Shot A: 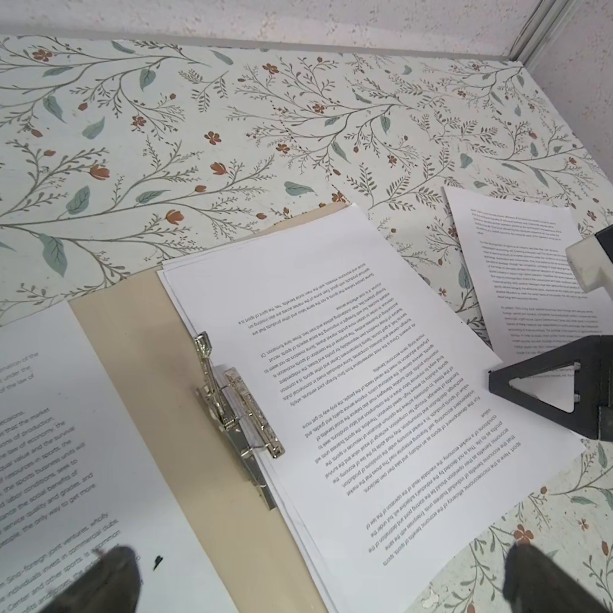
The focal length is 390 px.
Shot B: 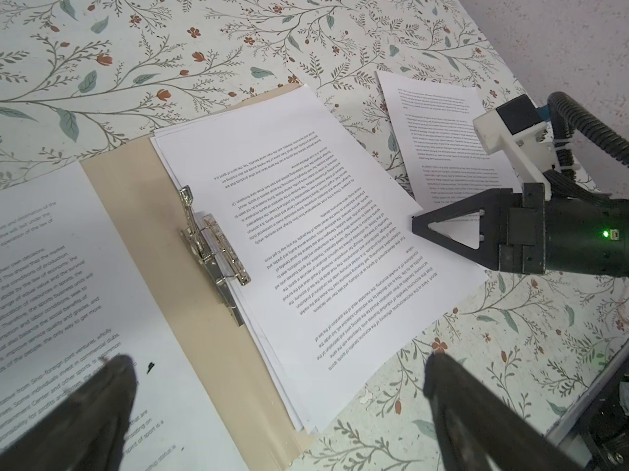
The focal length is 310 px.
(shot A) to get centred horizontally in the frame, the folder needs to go right.
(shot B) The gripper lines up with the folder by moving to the left.
